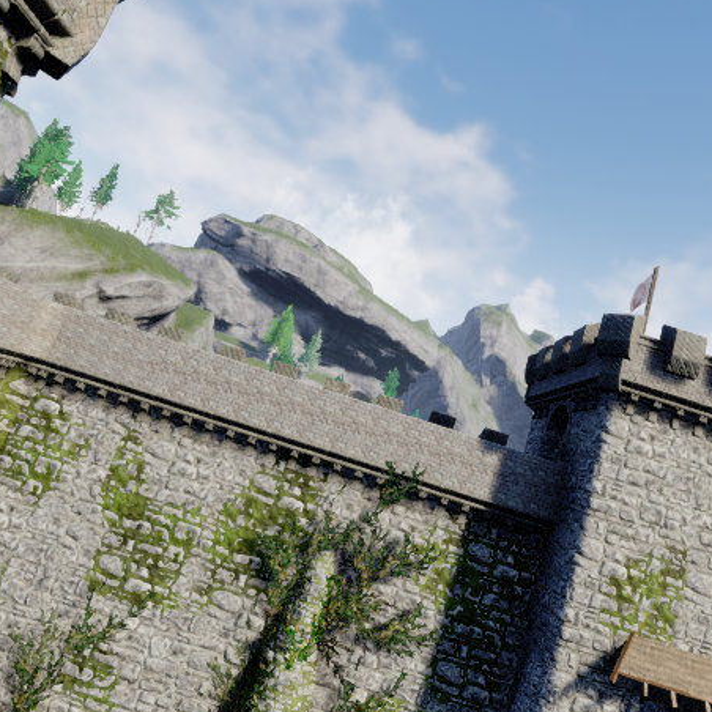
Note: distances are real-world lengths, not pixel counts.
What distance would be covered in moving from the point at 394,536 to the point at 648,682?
35.4 ft

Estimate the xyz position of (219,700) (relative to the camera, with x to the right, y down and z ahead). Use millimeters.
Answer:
(-5426, 14081, 21551)

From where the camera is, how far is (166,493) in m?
23.1

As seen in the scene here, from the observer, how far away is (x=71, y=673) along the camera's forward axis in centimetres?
2192

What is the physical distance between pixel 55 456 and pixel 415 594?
663 inches

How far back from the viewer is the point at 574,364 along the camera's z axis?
76.7 ft

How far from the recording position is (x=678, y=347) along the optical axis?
773 inches

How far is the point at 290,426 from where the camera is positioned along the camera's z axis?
23.0 m

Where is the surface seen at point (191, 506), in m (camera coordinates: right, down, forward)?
(-7.04, 6.57, 22.95)

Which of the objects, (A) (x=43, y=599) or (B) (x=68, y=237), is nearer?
(A) (x=43, y=599)

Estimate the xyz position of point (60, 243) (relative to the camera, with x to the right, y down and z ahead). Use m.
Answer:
(-33.35, -12.93, 60.77)

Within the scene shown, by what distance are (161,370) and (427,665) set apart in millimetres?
17257

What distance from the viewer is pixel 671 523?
19.4m

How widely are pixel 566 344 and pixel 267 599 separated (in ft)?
60.8

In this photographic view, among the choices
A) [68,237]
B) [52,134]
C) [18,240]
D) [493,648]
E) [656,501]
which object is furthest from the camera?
[52,134]

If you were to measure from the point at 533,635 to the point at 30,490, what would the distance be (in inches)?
877

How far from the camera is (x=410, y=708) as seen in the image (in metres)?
21.3

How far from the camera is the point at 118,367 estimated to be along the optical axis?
2362 cm

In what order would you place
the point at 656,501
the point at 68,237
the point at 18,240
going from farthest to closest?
the point at 68,237 → the point at 18,240 → the point at 656,501

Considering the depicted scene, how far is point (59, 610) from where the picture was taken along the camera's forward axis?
2236 centimetres

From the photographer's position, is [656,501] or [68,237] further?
[68,237]

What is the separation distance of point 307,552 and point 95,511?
934 cm

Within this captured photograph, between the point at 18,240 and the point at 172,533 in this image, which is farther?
the point at 18,240
